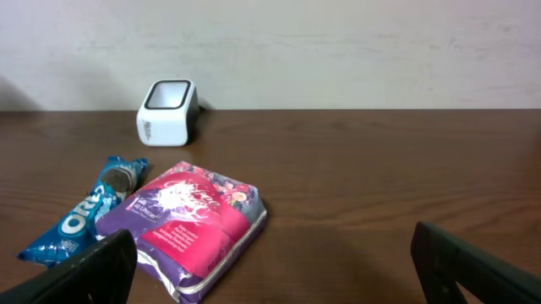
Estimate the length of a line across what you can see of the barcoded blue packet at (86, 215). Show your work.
Actual size ≈ 17.6 cm
Endpoints: (42, 264), (141, 158)
Apparent size = sqrt((141 - 42)^2 + (264 - 158)^2) = 145 px
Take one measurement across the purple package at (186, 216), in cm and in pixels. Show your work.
Actual size ≈ 11.8 cm
Endpoints: (143, 268), (222, 175)
Apparent size = sqrt((222 - 143)^2 + (268 - 175)^2) = 122 px
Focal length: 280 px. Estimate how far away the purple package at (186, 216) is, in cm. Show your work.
Depth = focal length * actual size / apparent size = 280 * 11.8 / 122 = 27.1 cm
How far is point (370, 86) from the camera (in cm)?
57.0
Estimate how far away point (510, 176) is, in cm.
38.2
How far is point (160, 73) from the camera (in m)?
0.583
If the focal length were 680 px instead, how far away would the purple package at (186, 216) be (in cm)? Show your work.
Depth = focal length * actual size / apparent size = 680 * 11.8 / 122 = 65.8 cm
